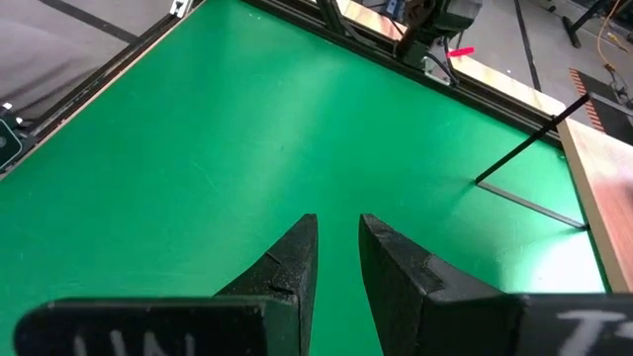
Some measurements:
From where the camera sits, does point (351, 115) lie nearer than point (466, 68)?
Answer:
yes
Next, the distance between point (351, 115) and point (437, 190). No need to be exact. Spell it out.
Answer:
sixteen centimetres
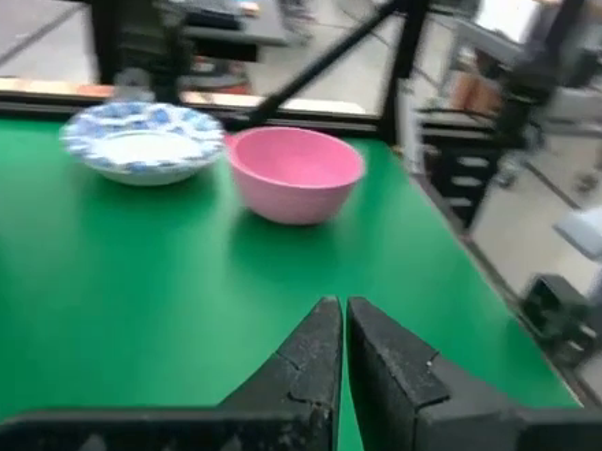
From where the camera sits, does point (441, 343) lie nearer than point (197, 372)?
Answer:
no
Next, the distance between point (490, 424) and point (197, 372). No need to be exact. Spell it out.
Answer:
thirty-two centimetres
